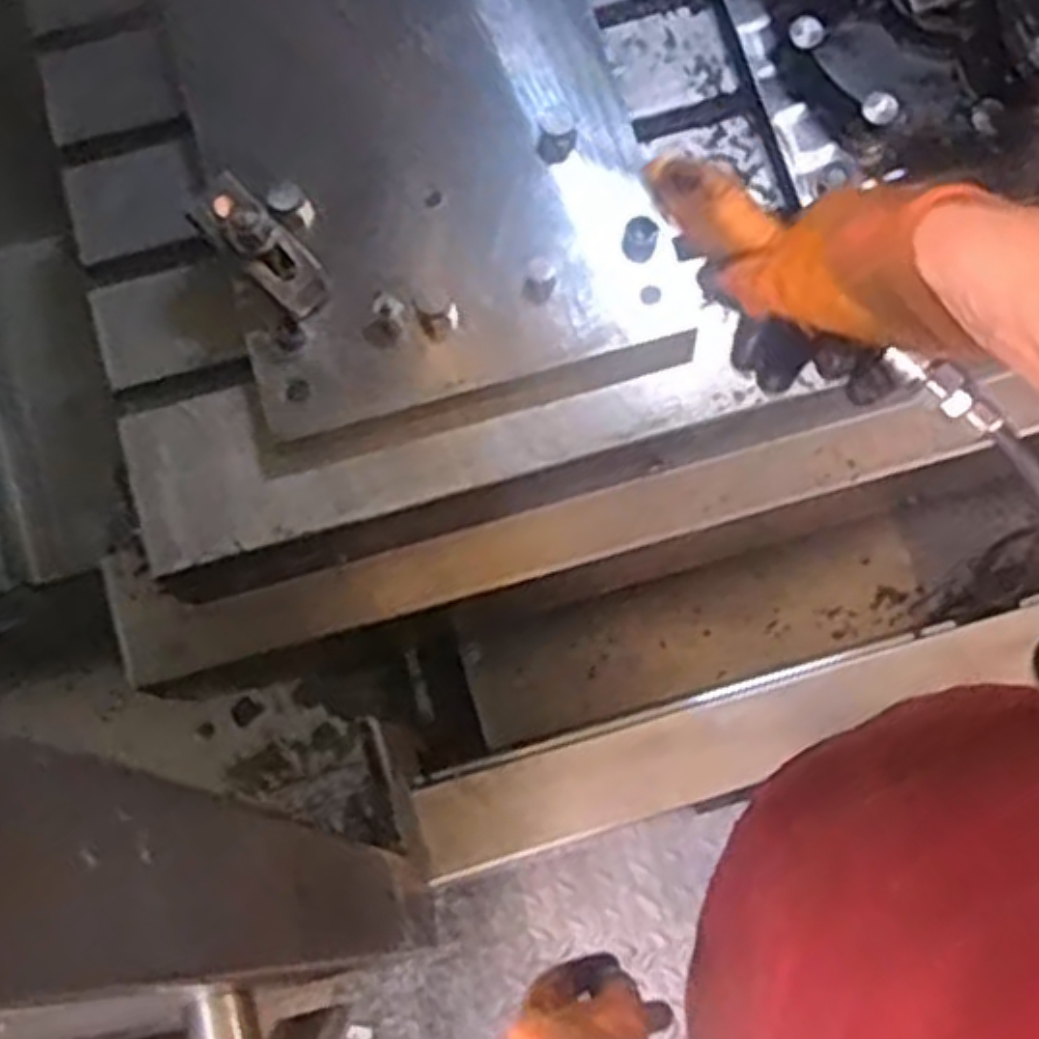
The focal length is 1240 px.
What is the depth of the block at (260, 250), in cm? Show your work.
Opposite edges: (211, 184), (327, 301)
Real size ≈ 10.9 cm
Apparent size = sqrt((327 - 211)^2 + (301 - 184)^2) = 165 px
Distance from the camera = focal length * real size / apparent size = 1240 * 10.9 / 165 = 81.9 cm
